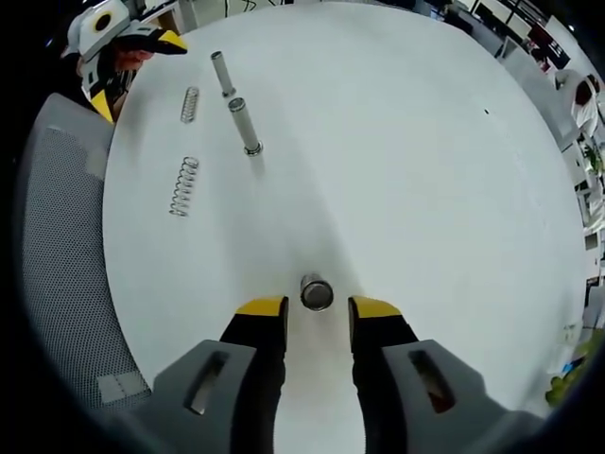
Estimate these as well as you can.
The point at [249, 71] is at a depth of 21.1cm.
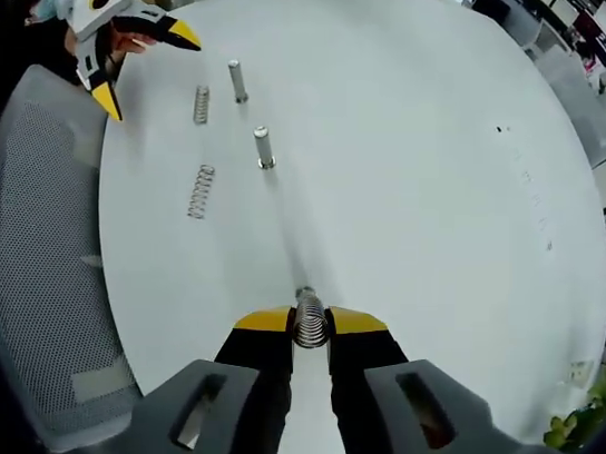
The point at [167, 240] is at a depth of 20.2cm.
